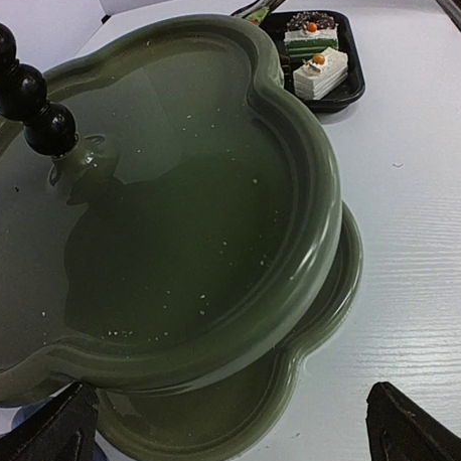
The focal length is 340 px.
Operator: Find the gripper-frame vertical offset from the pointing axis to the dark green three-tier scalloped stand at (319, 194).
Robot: 0.051 m up
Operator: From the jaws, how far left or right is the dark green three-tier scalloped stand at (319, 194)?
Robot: 0.028 m right
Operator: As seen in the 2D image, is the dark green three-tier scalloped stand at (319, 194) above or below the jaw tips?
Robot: above
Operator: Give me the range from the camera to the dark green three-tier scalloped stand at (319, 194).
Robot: 0.107 m
